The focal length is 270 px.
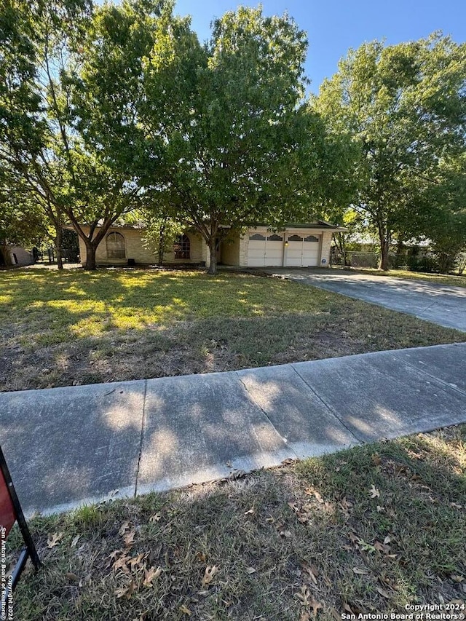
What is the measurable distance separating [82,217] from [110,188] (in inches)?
159

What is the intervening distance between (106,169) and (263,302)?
8668 millimetres

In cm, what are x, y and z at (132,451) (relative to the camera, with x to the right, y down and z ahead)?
(-75, 106, 205)

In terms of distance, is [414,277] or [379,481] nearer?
[379,481]

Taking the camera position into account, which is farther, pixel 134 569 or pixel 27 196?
pixel 27 196

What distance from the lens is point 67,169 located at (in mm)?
11016

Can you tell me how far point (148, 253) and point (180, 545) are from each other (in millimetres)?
19146

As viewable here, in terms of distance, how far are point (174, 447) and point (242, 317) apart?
11.6 feet

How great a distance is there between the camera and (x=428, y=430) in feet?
7.79

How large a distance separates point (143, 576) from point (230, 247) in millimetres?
19531

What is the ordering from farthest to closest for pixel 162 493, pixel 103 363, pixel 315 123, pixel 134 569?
pixel 315 123, pixel 103 363, pixel 162 493, pixel 134 569

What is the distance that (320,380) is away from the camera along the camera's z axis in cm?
311

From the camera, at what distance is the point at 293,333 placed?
181 inches

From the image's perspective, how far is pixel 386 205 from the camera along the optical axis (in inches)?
638

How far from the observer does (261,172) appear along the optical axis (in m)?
9.75

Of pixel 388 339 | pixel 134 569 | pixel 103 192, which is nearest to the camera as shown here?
pixel 134 569

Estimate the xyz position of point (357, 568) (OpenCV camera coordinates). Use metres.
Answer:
(0.61, 1.28, 1.35)

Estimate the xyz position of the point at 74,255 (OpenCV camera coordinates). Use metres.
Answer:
(-12.02, -4.20, 20.77)

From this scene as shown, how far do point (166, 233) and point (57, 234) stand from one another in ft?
19.4

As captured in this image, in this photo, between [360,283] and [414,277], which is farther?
[414,277]

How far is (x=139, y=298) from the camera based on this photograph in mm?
6941

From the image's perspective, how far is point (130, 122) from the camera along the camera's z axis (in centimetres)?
993

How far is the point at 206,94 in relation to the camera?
8195 millimetres
